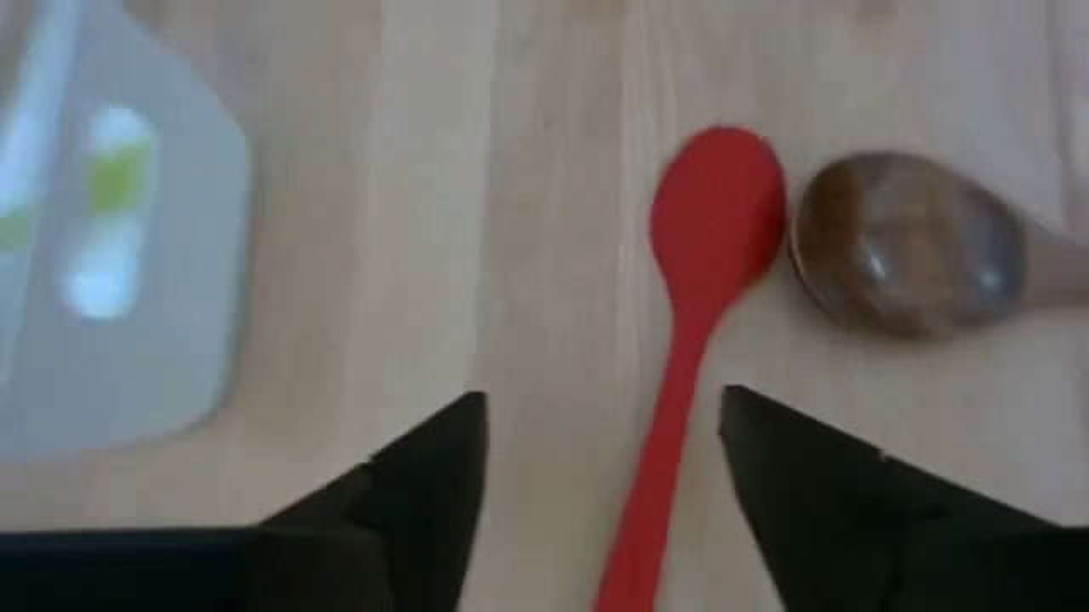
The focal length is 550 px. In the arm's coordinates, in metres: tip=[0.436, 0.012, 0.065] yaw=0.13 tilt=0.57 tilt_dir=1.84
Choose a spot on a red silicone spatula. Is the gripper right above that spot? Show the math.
Red silicone spatula: at (720, 201)
Going straight down, the gripper lands at: (600, 415)
Error right in the image ≈ 0.040 m
Error up in the image ≈ 0.069 m
Image right, in the arm's axes = (cos(yaw), sin(yaw)) = (cos(0.13), sin(0.13)) = (0.992, 0.130)
Image up, in the arm's axes = (-sin(yaw), cos(yaw)) = (-0.130, 0.992)
Move = error right * image right + error up * image up = 0.040 * (0.992, 0.130) + 0.069 * (-0.130, 0.992) = (0.031, 0.074) m
Goal = tip + move = (0.436, 0.012) + (0.031, 0.074) = (0.467, 0.086) m
Distance to move = sqrt(0.031^2 + 0.074^2) = 0.080 m
Lined up (within 0.02 m)? 0.080 >= 0.02, so no
